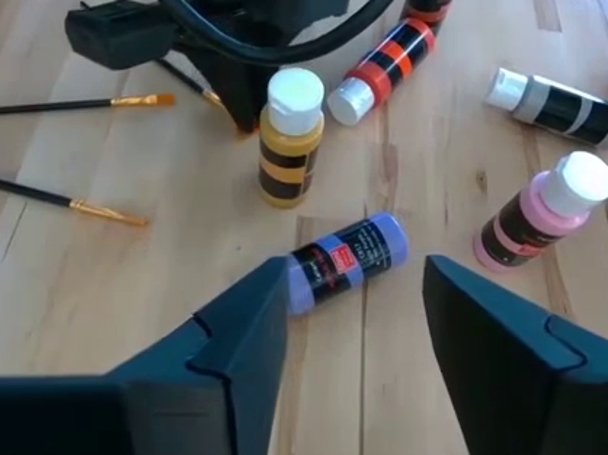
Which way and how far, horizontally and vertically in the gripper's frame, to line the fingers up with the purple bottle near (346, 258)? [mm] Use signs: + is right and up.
3, -66

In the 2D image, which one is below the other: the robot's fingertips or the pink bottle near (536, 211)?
The robot's fingertips

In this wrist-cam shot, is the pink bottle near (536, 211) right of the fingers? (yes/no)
Yes

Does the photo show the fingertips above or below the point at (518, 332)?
Above

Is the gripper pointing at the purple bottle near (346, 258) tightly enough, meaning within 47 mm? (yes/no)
No

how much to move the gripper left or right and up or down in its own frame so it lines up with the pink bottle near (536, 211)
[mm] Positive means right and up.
100, -36

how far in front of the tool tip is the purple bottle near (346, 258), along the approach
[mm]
138

